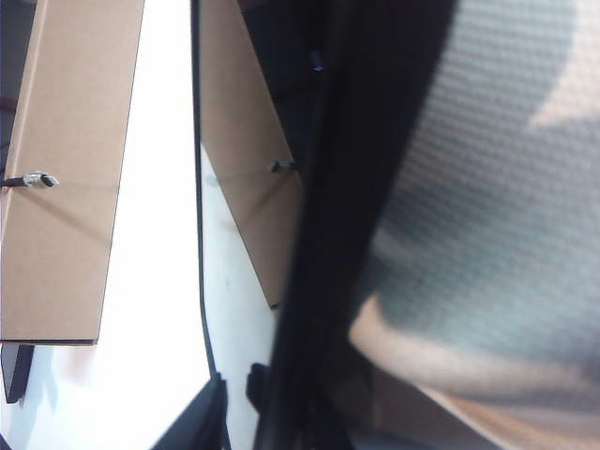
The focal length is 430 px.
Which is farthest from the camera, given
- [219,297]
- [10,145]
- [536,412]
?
[10,145]

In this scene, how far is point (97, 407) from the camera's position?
0.285 m

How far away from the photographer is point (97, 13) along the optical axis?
0.328 metres

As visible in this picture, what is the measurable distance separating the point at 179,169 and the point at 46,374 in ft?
0.957

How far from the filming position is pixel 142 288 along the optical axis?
25.8 centimetres

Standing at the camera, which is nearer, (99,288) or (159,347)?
(159,347)

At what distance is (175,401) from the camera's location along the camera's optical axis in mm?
205

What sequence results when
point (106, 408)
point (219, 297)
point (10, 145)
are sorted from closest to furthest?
point (219, 297), point (106, 408), point (10, 145)

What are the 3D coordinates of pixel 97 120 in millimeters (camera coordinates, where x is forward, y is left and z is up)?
(321, 155, 77)

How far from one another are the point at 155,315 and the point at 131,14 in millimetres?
252

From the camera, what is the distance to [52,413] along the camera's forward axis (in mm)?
370

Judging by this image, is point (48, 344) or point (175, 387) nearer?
point (175, 387)

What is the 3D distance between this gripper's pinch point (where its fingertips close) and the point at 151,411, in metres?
0.159

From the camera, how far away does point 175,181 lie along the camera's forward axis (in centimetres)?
24.6

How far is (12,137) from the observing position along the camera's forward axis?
0.961 feet

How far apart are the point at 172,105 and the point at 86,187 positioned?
0.098m

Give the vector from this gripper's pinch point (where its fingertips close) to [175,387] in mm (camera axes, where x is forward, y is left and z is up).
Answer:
(111, 54, -42)

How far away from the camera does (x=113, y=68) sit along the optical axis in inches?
13.08

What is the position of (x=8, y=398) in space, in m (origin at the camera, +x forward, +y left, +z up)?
(0.458, 0.320, -0.189)

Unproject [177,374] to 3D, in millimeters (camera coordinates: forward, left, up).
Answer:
(208, 62, -73)

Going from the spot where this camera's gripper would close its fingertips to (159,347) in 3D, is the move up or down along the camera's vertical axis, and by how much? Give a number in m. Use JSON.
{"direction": "down", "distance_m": 0.029}

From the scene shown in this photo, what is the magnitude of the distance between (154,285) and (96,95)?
16.8 centimetres

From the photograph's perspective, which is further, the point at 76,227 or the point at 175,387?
the point at 76,227

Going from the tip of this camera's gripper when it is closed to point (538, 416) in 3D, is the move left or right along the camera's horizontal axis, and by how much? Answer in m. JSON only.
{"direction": "right", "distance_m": 0.058}

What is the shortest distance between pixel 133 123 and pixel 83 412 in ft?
0.699

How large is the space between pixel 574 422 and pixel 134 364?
0.751 feet

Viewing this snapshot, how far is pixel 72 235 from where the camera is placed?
301mm
